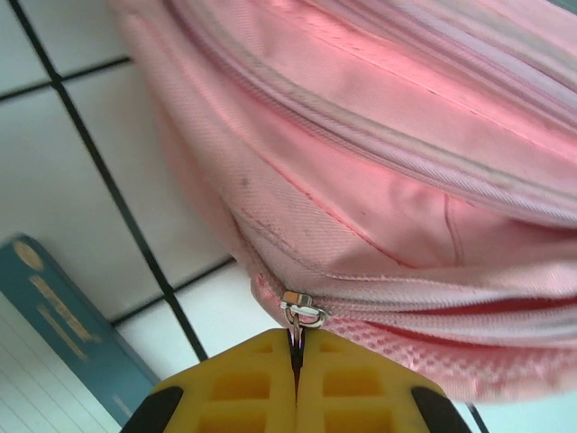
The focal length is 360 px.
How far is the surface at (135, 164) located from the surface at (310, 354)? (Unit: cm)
11.3 cm.
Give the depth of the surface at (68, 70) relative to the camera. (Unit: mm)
148 mm.
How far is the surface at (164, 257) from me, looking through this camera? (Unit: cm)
14.7 cm.
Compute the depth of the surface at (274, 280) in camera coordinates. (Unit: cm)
10.1 cm.
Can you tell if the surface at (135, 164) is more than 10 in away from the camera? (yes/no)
No.
